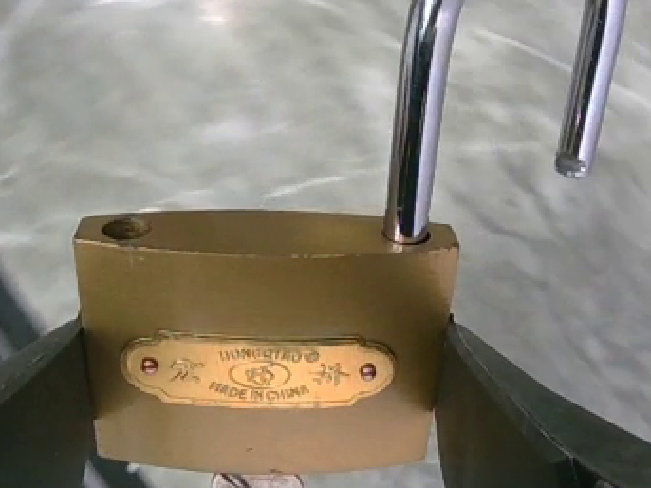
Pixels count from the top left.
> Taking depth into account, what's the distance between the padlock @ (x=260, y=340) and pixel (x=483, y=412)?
Somewhere around 41mm.
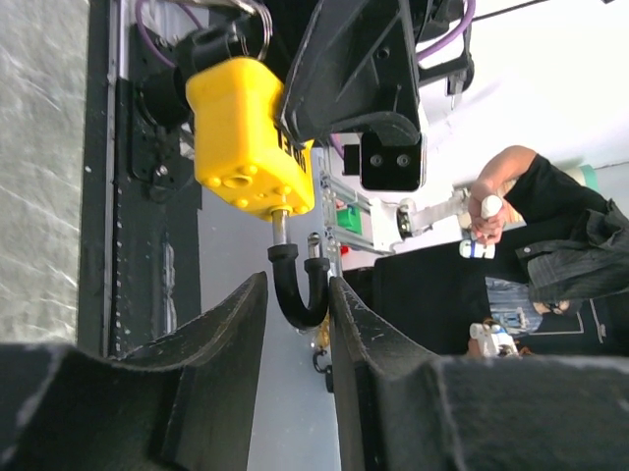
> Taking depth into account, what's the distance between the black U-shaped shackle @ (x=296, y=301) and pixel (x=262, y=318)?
Somewhere around 13mm.
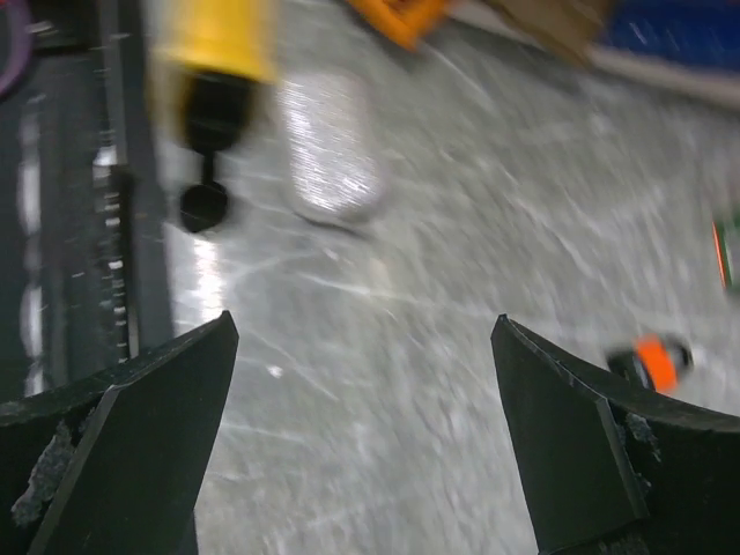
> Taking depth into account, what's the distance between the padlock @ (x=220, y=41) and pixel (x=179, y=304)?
Somewhere around 290mm.
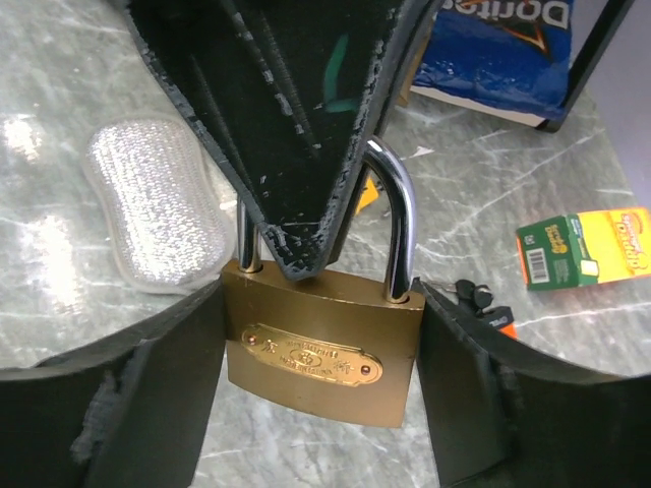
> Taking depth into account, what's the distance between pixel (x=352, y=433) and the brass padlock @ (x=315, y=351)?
Somewhere around 262mm.
